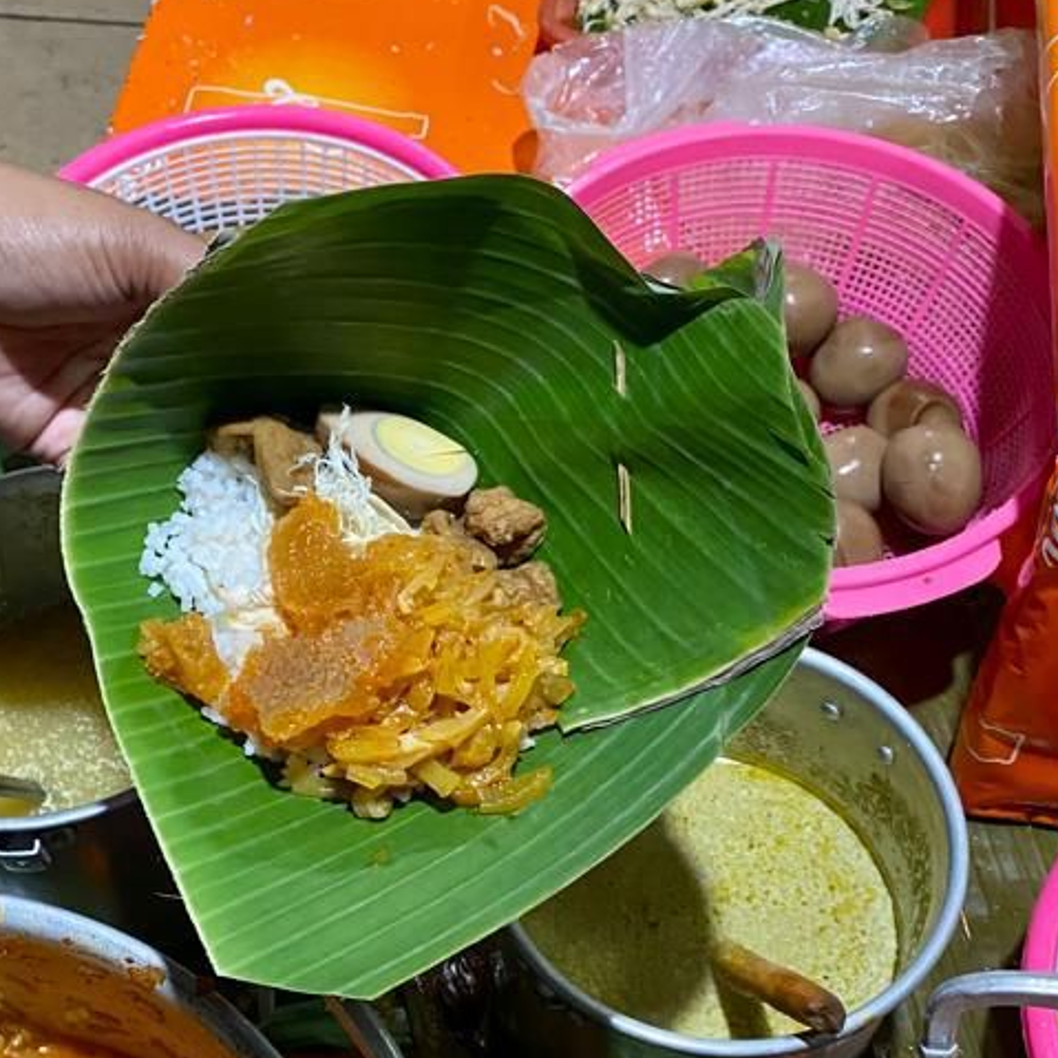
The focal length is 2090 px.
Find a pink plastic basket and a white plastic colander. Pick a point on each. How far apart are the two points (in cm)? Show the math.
Pink plastic basket: at (875, 270), depth ≈ 107.4 cm
White plastic colander: at (250, 162), depth ≈ 109.7 cm
Gap across the image ≈ 32.7 cm
Depth gap = 109.7 - 107.4 = 2.3 cm
Total distance = √(gap across the image² + depth gap²) = √(32.7² + 2.3²) = 32.8 cm
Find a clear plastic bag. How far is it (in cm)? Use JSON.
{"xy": [796, 89], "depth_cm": 112.2}
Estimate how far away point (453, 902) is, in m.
0.740
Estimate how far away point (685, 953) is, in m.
0.895
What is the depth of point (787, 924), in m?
0.911
